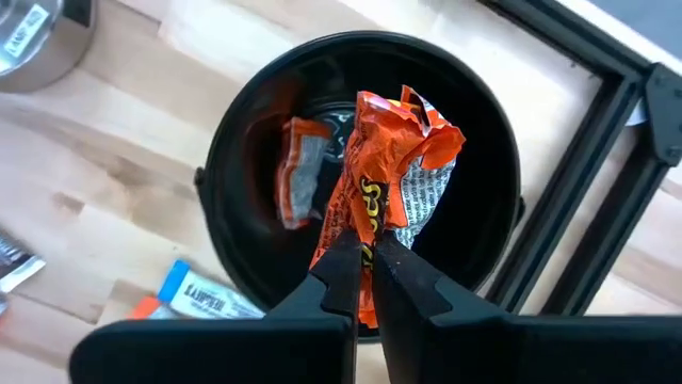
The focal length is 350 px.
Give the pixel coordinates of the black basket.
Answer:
[240,139]

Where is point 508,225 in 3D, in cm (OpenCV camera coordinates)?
(8.2, 1.7, 16.9)

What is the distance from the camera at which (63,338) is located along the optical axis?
0.270m

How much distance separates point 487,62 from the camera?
0.898 feet

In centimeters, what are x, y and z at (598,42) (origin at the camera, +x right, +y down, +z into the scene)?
(19.7, -11.3, 26.2)

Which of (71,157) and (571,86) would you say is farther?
(571,86)

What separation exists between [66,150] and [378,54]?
0.239m

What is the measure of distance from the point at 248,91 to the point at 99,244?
0.674 ft

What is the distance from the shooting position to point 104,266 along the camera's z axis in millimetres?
266

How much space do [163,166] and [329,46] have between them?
17.5 centimetres

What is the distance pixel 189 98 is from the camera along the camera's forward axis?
0.841 feet

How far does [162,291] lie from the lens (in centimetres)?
26.3

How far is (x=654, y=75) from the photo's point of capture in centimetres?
26.5

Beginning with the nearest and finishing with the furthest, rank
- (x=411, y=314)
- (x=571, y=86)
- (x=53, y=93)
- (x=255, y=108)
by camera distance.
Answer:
(x=411, y=314) < (x=255, y=108) < (x=53, y=93) < (x=571, y=86)

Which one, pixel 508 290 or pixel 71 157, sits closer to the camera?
pixel 71 157

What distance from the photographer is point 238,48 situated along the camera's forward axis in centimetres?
25.5

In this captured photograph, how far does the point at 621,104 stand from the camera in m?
0.272

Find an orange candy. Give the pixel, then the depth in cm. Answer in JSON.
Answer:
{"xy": [393, 160], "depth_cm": 10.2}

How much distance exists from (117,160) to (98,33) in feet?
0.297
